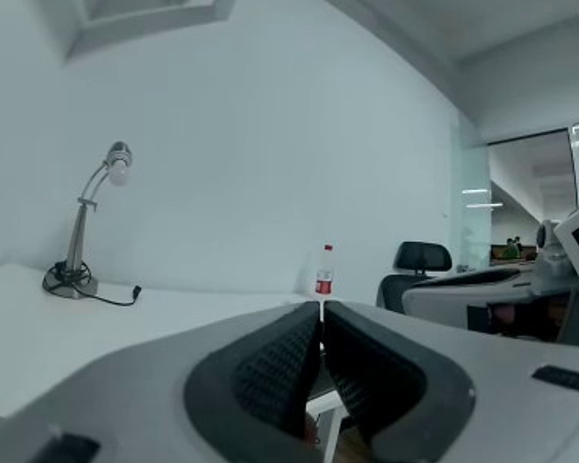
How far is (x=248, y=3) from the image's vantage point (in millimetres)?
826

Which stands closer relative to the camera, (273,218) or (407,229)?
(273,218)

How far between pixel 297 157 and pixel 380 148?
56.7 cm

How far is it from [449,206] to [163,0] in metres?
2.238

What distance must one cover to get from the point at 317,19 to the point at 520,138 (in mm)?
2462

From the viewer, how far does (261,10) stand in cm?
85.5

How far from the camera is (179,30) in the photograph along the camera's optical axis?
72.4cm

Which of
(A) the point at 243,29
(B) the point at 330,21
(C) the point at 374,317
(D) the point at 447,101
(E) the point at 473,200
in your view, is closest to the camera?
(C) the point at 374,317

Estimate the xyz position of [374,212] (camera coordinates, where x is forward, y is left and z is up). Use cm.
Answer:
(122.9, -45.9, 9.5)

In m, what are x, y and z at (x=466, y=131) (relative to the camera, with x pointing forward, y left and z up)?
(1.779, -1.727, 0.931)

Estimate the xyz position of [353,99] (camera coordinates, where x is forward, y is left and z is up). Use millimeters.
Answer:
(1130, -346, 720)

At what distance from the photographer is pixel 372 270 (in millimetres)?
1249

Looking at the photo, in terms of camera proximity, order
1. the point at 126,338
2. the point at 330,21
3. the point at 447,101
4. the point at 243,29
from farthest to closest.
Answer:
1. the point at 447,101
2. the point at 330,21
3. the point at 243,29
4. the point at 126,338

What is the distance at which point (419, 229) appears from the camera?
4.717 feet

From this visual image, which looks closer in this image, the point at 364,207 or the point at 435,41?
the point at 364,207

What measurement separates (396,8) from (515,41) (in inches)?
70.73

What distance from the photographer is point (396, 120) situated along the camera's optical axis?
4.245 feet

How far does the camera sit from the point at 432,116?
4.943ft

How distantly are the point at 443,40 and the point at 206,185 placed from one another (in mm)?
3218

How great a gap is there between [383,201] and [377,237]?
0.210 metres

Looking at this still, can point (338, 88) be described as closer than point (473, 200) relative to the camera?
Yes

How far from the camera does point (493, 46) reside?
1730 millimetres

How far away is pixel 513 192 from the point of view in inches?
119.27
